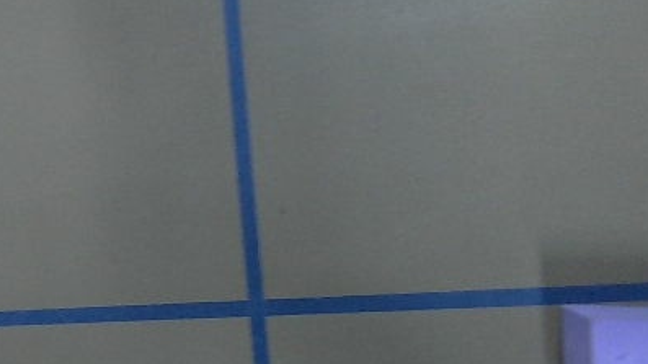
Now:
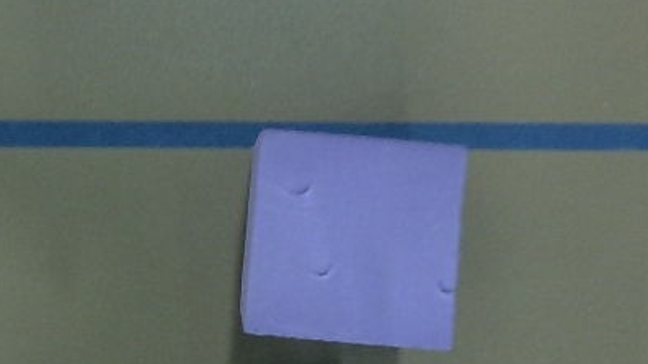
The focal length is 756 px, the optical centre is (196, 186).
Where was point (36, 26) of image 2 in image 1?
[397, 231]
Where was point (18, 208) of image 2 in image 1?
[398, 350]
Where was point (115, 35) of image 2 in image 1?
[451, 232]
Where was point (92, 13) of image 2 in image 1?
[434, 219]
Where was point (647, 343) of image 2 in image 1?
out of view
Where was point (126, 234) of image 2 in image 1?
out of view
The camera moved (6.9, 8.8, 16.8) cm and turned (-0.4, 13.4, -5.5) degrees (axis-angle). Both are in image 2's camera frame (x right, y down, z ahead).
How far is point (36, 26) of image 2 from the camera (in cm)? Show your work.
Same point in image 1: (397, 231)
Lens distortion: small
Corrected for the turn = (397, 231) rotated by (0.4, -13.4, 5.5) degrees = (211, 234)
Disparity in y = 234 - 26 = 208 px
Pixels from centre = 234 - 186 = 48 px
Depth = (focal length * move down - pixels from centre * move ahead) / disparity = (756 * 8.8 - 48 * 16.8) / 208 = (6652.8 - 806.4) / 208 = 5846.4 / 208 = 28.1 cm
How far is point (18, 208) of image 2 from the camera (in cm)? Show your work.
Same point in image 1: (398, 350)
Lens distortion: small
Corrected for the turn = (398, 350) rotated by (0.4, -13.4, 5.5) degrees = (201, 349)
Disparity in x = 201 - 18 = 183 px
Pixels from centre = 201 - 196 = 5 px
Depth = (focal length * move right - pixels from centre * move ahead) / disparity = (756 * 6.9 - 5 * 16.8) / 183 = (5216.4 - 84) / 183 = 5132.4 / 183 = 28.0 cm
